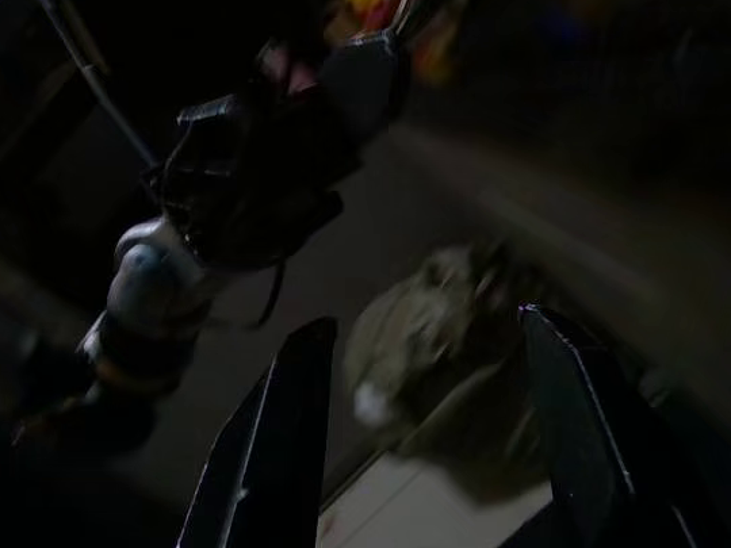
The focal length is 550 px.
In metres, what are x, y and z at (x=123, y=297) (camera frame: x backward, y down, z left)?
(-0.293, 0.012, 0.129)

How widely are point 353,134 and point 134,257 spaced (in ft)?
0.519

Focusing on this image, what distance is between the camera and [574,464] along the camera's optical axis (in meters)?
0.081

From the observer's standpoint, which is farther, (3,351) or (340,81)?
(3,351)

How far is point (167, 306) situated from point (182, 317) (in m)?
0.011

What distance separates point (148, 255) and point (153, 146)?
0.090 meters

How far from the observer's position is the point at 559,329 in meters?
0.097

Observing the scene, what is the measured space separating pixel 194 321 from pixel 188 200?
0.138 metres

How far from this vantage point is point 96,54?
0.188 meters

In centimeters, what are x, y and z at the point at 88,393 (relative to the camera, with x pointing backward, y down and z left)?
(-31.9, 6.8, 15.9)

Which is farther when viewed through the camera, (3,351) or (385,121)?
(3,351)

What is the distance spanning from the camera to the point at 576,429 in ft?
0.269

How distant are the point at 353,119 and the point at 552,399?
118 millimetres

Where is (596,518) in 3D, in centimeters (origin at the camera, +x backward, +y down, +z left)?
(-7.3, 3.3, -3.1)

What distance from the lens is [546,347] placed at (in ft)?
0.328

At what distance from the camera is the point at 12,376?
0.289m

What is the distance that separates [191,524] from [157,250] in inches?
9.23

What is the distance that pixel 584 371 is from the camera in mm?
83

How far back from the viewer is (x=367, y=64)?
0.167m

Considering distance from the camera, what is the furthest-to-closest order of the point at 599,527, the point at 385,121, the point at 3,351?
the point at 3,351 → the point at 385,121 → the point at 599,527

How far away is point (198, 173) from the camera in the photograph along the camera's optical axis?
0.179 meters

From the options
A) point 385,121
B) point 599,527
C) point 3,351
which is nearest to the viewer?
point 599,527
